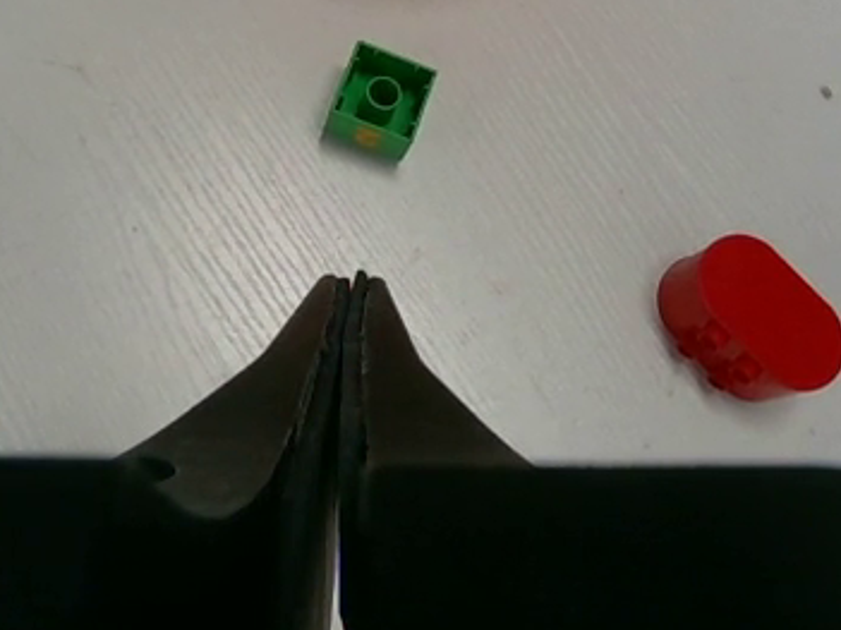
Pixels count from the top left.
(1) Reading the photo as a north-up map, which of the red rounded lego located at (751, 317) or the green lego located at (384, 104) would you reach first when walking in from its northern edge?
(a) the red rounded lego
(b) the green lego
Solution: b
(2) Suppose each object is pasted where the other one was. Is the green lego located at (384, 104) now to the right or left of the red rounded lego located at (751, 317)?
(a) left
(b) right
Solution: b
(3) Turn the picture upside down. Is the red rounded lego located at (751, 317) now to the right or left of the green lego located at (384, 104)?
(a) right
(b) left
Solution: b
